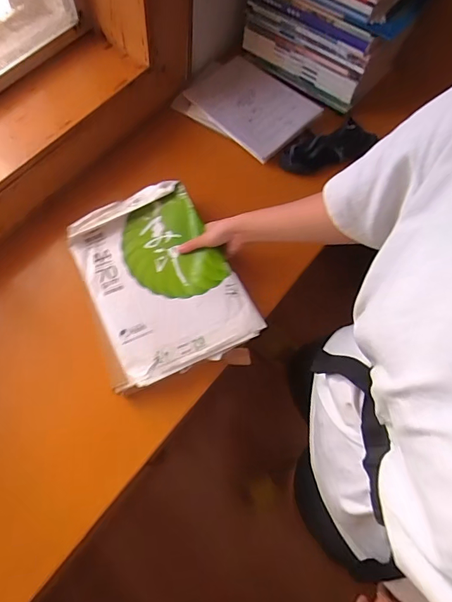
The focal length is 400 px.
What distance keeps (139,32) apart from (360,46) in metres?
0.430

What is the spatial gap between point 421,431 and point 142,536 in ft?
3.869

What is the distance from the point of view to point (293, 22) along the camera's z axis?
0.798 meters

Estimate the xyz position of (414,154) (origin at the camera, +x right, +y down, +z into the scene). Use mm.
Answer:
(161, -128, 356)

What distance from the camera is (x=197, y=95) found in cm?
87.8

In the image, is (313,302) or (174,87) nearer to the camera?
(174,87)

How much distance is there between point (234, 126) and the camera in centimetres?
87.4

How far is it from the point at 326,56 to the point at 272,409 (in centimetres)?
104.6

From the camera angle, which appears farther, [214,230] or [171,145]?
[171,145]

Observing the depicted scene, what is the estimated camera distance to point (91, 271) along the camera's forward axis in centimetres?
71.4

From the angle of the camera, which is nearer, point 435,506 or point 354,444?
point 435,506

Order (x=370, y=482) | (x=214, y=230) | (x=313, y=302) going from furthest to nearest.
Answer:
(x=313, y=302) → (x=214, y=230) → (x=370, y=482)

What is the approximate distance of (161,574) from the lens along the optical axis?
4.028 ft

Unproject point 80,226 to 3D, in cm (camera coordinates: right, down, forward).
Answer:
(-27.9, -14.4, 72.6)

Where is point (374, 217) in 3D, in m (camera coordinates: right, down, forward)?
(0.161, -0.095, 0.457)

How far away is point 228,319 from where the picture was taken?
68.7cm

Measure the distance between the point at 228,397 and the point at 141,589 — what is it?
1.943 feet

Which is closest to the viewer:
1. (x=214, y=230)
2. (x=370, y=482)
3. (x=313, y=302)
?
(x=370, y=482)

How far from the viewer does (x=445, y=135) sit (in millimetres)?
307

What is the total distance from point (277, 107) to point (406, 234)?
2.104 feet

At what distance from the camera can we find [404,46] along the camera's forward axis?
885 millimetres

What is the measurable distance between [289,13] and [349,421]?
78.4 centimetres

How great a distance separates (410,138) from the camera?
0.363m
